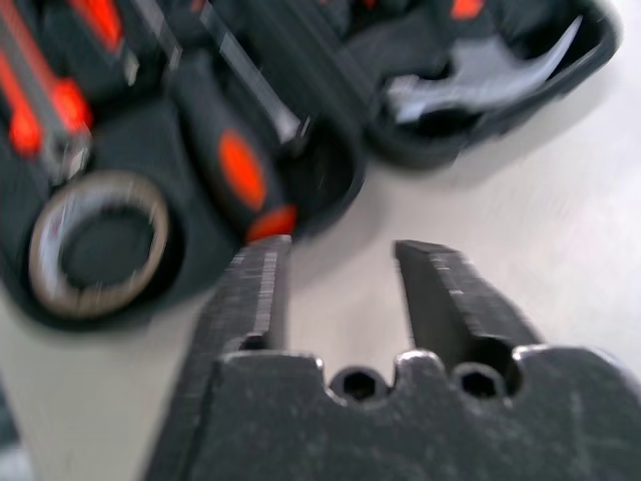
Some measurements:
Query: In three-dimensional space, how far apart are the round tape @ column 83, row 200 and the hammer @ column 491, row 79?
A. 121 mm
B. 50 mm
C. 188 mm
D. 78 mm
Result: C.
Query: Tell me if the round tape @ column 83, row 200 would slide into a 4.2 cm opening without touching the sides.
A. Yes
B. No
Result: B.
